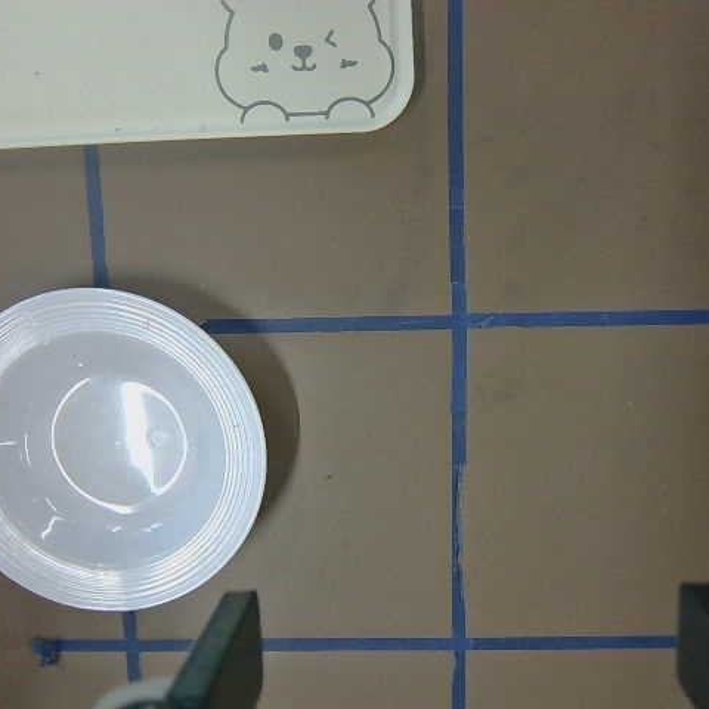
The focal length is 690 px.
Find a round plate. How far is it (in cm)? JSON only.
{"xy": [104, 446], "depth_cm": 48.6}
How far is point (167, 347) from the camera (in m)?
0.45
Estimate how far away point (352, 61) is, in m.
0.45
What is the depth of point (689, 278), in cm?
46.4
